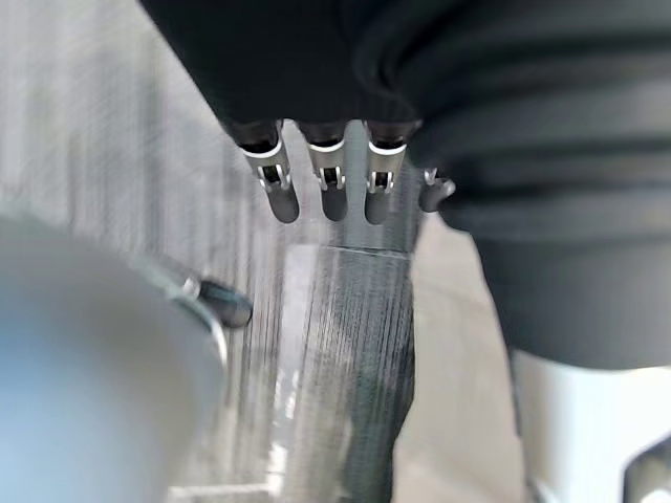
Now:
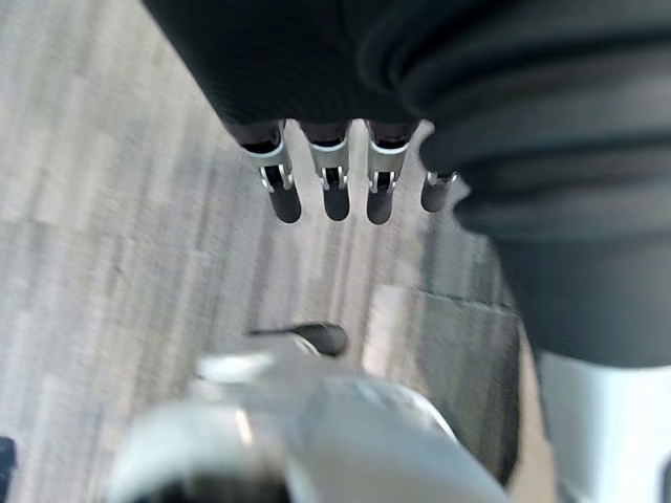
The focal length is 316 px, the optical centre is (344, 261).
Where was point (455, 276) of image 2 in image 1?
[368, 226]
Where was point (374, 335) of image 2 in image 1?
[289, 295]
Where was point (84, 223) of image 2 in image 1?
out of view
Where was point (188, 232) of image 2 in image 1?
[60, 201]
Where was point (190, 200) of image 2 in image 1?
[56, 164]
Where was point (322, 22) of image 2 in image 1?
on the gripper
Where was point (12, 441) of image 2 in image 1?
out of view
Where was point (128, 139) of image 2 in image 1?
out of view
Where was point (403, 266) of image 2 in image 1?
[313, 221]
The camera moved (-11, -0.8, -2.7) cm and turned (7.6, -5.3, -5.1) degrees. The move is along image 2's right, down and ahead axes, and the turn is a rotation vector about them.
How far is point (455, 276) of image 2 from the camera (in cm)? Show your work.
Match in image 1: (368, 226)
Lens distortion: small
Corrected for the turn = (368, 226) rotated by (-7.6, 5.3, 5.1) degrees = (399, 271)
Shift in x = 399 - 455 = -56 px
Pixels from centre = 399 - 344 = 55 px
Depth = (focal length × move right - pixels from centre × move ahead) / shift = (316 × (-11) - 55 × (-2.7)) / (-56) = (-3476 - (-148.5)) / (-56) = -3327.5 / (-56) = 59.4 cm
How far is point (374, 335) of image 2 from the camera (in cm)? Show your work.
Match in image 1: (289, 295)
Lens distortion: small
Corrected for the turn = (289, 295) rotated by (-7.6, 5.3, 5.1) degrees = (313, 334)
Shift in x = 313 - 374 = -61 px
Pixels from centre = 313 - 344 = -31 px
Depth = (focal length × move right - pixels from centre × move ahead) / shift = (316 × (-11) - (-31) × (-2.7)) / (-61) = (-3476 - 83.7) / (-61) = -3559.7 / (-61) = 58.4 cm
